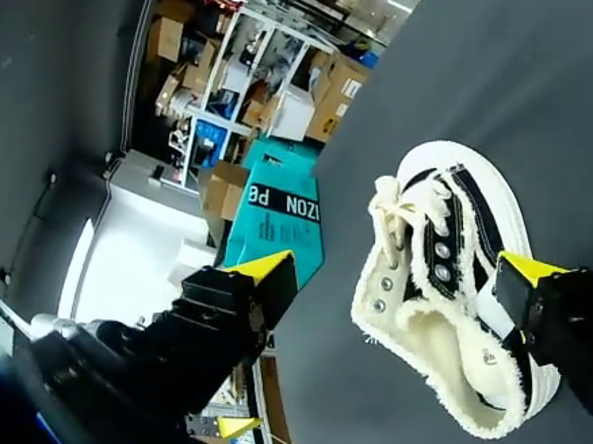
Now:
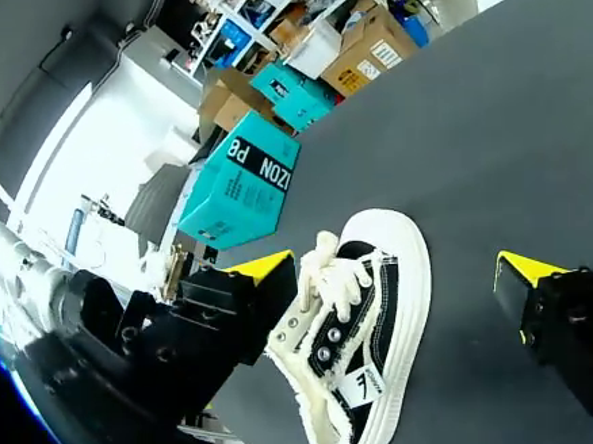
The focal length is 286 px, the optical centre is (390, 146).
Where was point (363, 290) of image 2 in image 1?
[447, 202]
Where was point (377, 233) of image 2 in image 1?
[431, 159]
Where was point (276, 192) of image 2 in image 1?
[310, 224]
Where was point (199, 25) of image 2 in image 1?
[174, 134]
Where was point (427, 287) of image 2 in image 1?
[504, 183]
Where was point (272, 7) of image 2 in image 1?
[236, 93]
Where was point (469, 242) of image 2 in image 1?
[517, 129]
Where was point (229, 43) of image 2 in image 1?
[208, 143]
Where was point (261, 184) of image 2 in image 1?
[293, 220]
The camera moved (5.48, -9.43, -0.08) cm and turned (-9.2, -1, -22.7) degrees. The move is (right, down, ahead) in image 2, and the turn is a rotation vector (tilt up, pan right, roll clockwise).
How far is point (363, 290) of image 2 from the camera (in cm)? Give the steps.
Same point in image 1: (447, 202)
Lens distortion: too large to triangulate
Estimated depth ≈ 21.0 cm
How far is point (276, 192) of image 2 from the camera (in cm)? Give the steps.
Same point in image 1: (310, 224)
Lens distortion: too large to triangulate
Estimated depth ≈ 53.7 cm
